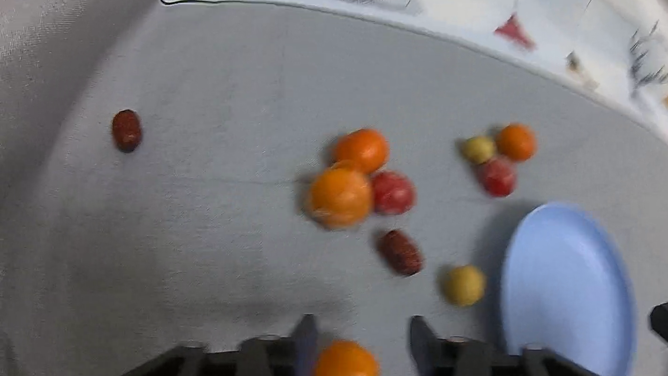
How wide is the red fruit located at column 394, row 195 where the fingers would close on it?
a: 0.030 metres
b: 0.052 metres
a
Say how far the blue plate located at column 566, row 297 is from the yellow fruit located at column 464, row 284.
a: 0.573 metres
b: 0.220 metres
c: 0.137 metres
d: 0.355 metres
c
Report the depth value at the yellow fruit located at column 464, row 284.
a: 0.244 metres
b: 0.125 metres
a
